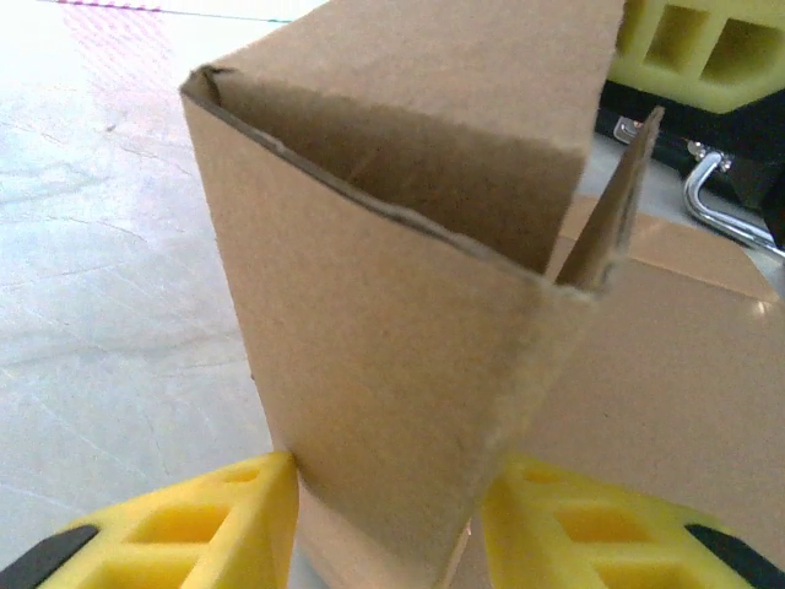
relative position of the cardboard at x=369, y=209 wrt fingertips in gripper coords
0.2 centimeters left; 6.0 centimeters up; 2.4 centimeters back
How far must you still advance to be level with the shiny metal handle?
19.2 centimeters
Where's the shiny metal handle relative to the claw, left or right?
right
